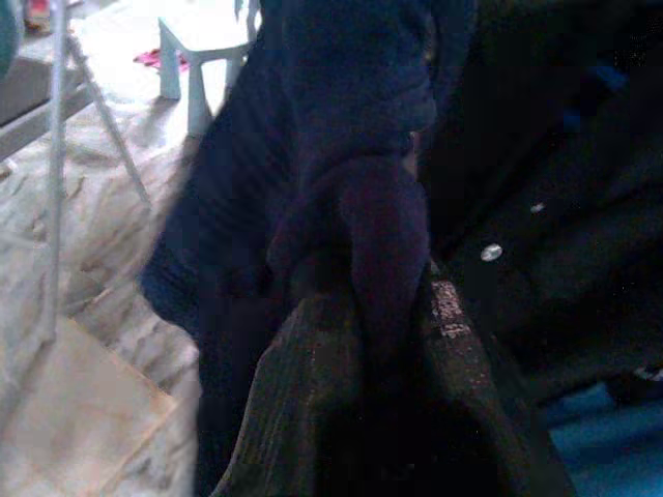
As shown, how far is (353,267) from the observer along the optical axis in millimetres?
71

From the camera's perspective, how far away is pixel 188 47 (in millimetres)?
1171

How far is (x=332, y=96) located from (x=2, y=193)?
51.56 inches

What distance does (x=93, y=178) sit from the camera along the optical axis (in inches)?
45.83

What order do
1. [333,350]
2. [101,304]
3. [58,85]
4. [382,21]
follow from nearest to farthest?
1. [333,350]
2. [382,21]
3. [58,85]
4. [101,304]

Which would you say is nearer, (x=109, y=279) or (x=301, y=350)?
(x=301, y=350)

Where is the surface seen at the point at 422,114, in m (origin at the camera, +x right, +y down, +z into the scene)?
(0.019, -0.027, 0.088)

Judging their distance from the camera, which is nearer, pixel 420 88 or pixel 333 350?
pixel 333 350

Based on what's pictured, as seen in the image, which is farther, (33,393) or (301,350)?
(33,393)

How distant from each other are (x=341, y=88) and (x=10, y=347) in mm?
1022

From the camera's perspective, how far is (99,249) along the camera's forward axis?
101.3 cm

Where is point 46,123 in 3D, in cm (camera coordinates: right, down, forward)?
(-48.9, -20.6, 71.4)

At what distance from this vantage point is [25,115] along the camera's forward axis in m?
0.671

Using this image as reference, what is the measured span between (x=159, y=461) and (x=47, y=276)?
0.414 m

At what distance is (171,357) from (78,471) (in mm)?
241

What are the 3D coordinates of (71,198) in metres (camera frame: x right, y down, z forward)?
(-0.687, -0.121, 1.102)

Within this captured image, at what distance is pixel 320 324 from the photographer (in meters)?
0.063

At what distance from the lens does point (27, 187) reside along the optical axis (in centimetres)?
110.2

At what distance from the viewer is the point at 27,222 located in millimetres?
1029

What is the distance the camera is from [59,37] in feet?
2.183

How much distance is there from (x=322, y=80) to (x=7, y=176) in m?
1.354

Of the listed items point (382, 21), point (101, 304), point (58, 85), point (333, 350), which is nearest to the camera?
point (333, 350)

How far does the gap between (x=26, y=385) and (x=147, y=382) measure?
0.725 feet
